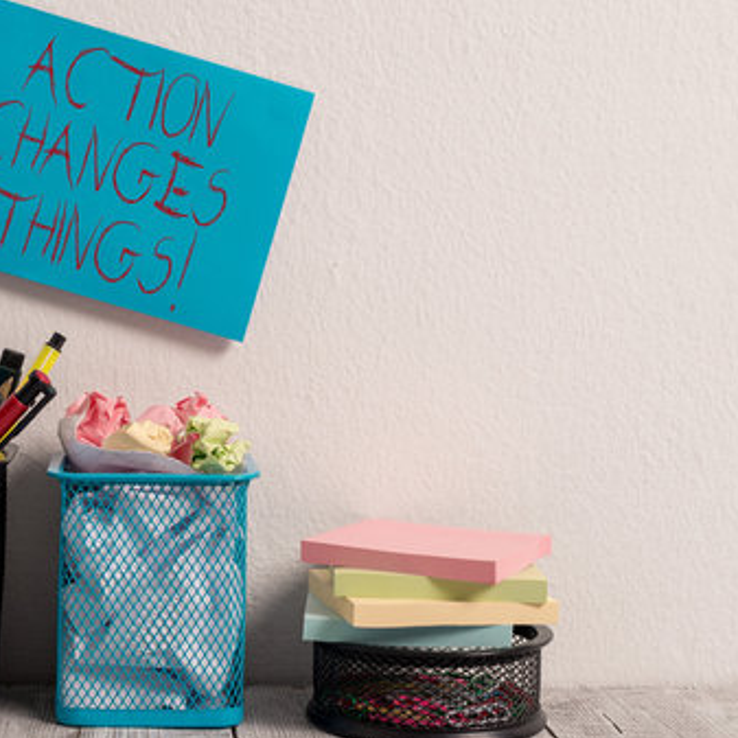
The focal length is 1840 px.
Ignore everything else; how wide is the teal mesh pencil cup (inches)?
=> 2.7in
